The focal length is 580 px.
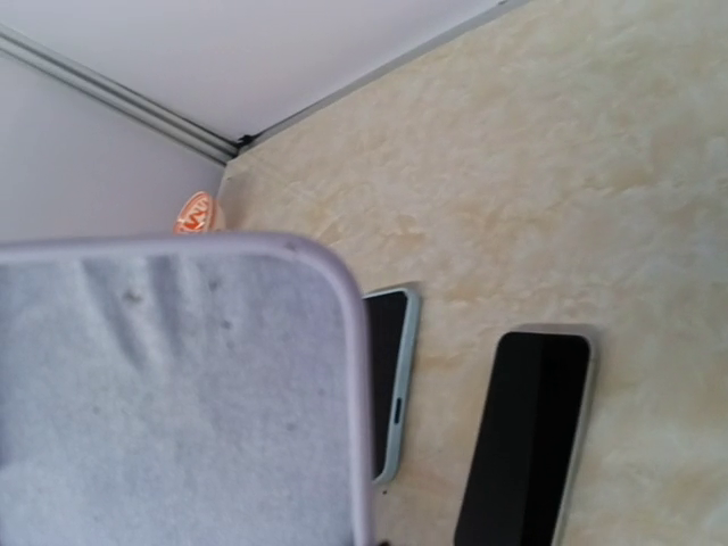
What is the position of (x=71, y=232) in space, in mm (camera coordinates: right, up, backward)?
(-409, 58, -774)

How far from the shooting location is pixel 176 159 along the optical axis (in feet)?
2.943

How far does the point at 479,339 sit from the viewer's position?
396 mm

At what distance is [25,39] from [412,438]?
75.9 centimetres

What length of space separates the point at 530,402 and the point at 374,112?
1.256 feet

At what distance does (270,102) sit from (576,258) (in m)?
0.564

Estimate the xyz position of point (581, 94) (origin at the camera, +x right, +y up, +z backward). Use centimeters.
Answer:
(16.4, 13.1, -40.0)

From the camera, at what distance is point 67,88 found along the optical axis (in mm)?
790

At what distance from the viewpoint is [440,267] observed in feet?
1.477

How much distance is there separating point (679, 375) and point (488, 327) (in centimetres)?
13.9

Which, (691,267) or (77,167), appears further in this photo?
(77,167)

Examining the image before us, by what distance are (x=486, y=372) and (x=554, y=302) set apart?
6.6 centimetres

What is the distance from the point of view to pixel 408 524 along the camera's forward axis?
0.380 m

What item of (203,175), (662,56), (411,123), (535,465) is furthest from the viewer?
(203,175)

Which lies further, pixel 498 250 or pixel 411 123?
pixel 411 123

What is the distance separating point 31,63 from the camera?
2.452ft

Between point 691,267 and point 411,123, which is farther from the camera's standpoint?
point 411,123

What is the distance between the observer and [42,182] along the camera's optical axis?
755 millimetres

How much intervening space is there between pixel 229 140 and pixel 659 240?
0.750m

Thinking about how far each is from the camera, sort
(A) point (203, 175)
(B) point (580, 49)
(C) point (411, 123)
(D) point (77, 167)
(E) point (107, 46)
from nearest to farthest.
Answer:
1. (B) point (580, 49)
2. (C) point (411, 123)
3. (E) point (107, 46)
4. (D) point (77, 167)
5. (A) point (203, 175)

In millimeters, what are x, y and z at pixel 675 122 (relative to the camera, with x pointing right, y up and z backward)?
(200, 96, -333)

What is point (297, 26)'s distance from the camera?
63.8 centimetres

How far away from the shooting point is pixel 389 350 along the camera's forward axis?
1.448ft
